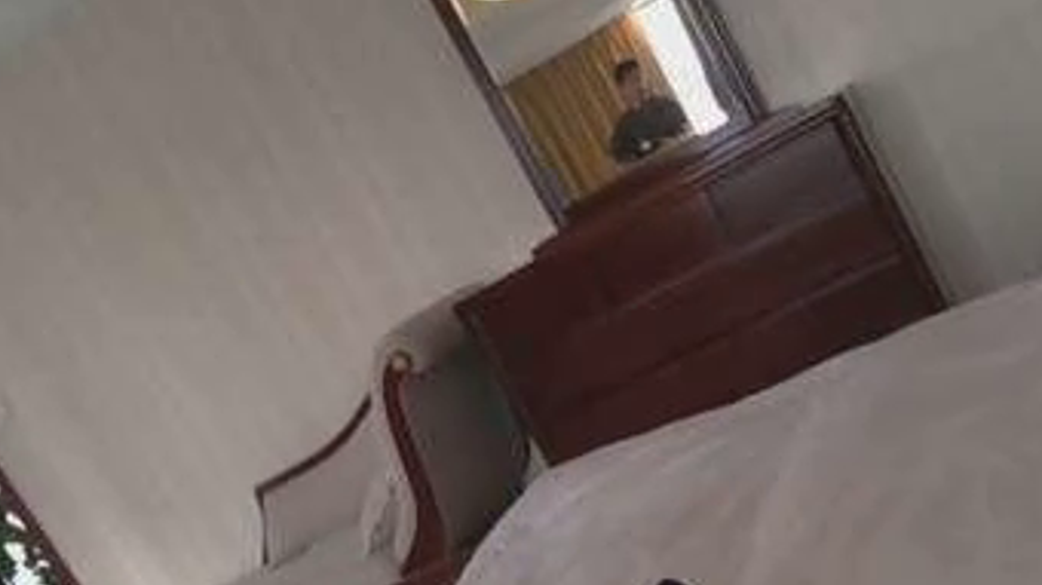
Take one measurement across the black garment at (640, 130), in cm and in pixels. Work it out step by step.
True span ≈ 22.7 cm
Edge pixels: (610, 147), (680, 109)
Span in pixels = √((680 - 610)² + (147 - 109)²) = 80 px
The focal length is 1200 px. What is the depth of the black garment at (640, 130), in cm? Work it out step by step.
Distance = focal length × true span / span in pixels = 1200 × 22.7 / 80 = 340.5 cm
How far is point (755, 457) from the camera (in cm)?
127.9
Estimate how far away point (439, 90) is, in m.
3.560
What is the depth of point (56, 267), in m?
4.054
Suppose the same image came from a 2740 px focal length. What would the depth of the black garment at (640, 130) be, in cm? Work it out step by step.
Distance = focal length × true span / span in pixels = 2740 × 22.7 / 80 = 777.5 cm
